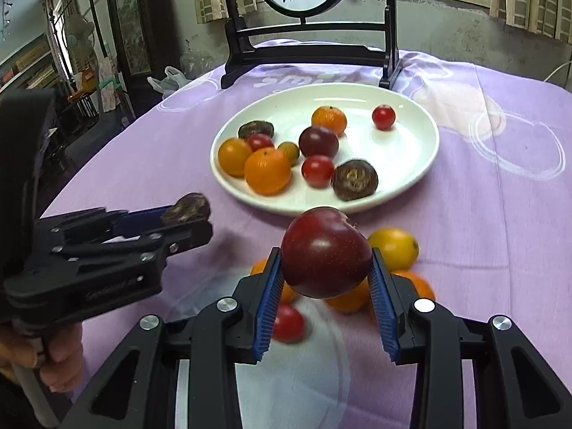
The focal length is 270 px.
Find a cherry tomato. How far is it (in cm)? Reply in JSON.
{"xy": [384, 114], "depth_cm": 31.2}
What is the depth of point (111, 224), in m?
0.144
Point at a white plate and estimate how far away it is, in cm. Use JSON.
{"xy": [401, 153], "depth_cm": 28.8}
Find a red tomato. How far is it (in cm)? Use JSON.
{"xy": [316, 169], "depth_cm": 24.5}
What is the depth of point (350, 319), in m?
0.170
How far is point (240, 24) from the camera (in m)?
0.496
